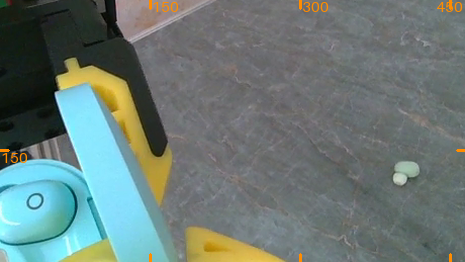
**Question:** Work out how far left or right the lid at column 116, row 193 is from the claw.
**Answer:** 1.1 centimeters left.

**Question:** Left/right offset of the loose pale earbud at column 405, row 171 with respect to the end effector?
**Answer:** It's 22.3 centimeters right.

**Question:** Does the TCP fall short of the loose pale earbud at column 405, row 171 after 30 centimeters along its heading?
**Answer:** no

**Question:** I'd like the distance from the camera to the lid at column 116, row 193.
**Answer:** 7.3 centimeters or so.

